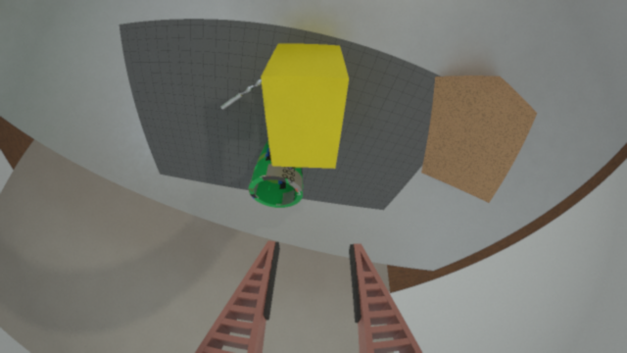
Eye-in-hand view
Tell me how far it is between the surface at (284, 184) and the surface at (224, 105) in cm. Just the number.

9

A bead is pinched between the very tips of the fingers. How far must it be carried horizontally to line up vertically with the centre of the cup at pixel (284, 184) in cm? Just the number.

8

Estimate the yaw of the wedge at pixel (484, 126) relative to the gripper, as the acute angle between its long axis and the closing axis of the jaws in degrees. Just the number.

77

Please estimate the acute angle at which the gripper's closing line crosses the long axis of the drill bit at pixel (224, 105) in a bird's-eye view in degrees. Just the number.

31

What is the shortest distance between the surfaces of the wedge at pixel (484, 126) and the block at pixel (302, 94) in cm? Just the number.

8

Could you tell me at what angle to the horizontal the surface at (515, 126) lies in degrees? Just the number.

38

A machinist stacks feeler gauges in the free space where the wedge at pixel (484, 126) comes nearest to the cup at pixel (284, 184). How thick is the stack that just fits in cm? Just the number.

13

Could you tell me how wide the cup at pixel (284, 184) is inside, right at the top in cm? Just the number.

4

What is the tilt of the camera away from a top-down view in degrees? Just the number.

50

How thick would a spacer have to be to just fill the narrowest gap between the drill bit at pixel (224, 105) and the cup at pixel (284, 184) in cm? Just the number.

5

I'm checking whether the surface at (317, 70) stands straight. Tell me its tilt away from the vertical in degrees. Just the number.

0

